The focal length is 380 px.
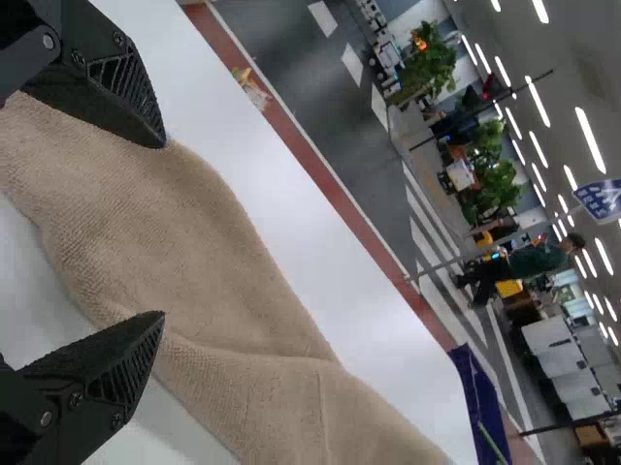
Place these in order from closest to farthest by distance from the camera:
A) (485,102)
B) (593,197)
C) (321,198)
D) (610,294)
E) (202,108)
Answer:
(202,108) < (321,198) < (593,197) < (485,102) < (610,294)

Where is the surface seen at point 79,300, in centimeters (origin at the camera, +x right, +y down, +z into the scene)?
(-12.7, 4.0, 20.8)

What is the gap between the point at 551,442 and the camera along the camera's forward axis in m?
5.84

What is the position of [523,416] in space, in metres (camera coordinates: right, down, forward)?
(3.068, 2.698, 5.414)

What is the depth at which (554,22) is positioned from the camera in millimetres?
5077

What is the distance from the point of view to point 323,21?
6322 millimetres

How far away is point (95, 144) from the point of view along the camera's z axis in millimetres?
251

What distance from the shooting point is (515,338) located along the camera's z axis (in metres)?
7.87

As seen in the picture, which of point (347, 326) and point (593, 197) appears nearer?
point (347, 326)

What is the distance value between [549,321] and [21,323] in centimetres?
891.6

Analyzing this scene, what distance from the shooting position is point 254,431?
0.25 meters

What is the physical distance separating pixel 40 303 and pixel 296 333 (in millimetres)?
185

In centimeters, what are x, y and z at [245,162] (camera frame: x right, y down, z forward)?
(-7.1, -7.5, 42.7)

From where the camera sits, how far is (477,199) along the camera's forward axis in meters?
10.51

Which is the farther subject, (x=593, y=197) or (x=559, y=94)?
(x=559, y=94)

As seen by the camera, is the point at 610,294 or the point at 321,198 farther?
the point at 610,294

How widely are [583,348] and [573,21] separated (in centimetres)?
593.1

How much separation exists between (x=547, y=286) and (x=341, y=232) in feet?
32.63

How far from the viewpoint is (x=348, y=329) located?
451 millimetres

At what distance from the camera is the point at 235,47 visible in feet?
8.91

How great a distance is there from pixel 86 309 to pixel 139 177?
0.10 meters

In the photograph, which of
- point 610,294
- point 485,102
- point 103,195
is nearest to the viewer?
point 103,195

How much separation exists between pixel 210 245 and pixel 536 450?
6354 mm
